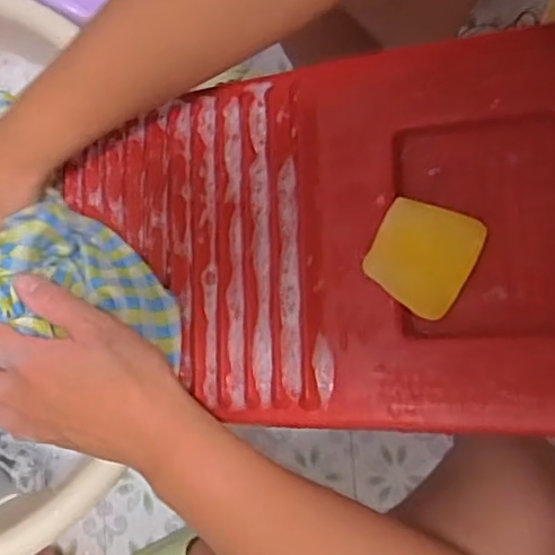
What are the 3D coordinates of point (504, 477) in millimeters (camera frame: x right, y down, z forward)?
(127, 115, 424)

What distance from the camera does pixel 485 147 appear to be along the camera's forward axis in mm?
366

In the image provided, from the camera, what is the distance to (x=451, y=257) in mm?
354

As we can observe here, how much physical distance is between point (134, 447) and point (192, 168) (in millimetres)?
162

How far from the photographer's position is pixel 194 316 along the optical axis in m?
0.386

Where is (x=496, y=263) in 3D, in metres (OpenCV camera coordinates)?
(0.105, -0.008, 0.358)

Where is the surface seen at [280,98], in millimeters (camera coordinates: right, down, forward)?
(0, -101, 385)

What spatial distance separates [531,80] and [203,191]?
0.573 feet

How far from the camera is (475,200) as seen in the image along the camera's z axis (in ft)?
1.200

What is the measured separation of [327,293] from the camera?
36.5 cm

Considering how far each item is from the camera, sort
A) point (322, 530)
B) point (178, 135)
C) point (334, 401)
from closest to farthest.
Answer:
point (322, 530)
point (334, 401)
point (178, 135)

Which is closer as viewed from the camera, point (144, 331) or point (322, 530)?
point (322, 530)

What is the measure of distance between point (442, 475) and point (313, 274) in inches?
6.75

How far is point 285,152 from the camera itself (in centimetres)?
38.1

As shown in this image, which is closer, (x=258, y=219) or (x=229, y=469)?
(x=229, y=469)

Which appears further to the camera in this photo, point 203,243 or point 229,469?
point 203,243

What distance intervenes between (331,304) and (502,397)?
90 millimetres

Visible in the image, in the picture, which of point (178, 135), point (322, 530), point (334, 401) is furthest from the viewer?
point (178, 135)

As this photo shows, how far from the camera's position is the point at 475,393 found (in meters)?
0.341

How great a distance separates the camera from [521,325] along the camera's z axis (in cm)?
34.7

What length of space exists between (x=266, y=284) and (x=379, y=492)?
31.0 centimetres

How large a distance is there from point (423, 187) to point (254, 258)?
9.6 cm

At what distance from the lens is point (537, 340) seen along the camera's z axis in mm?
343
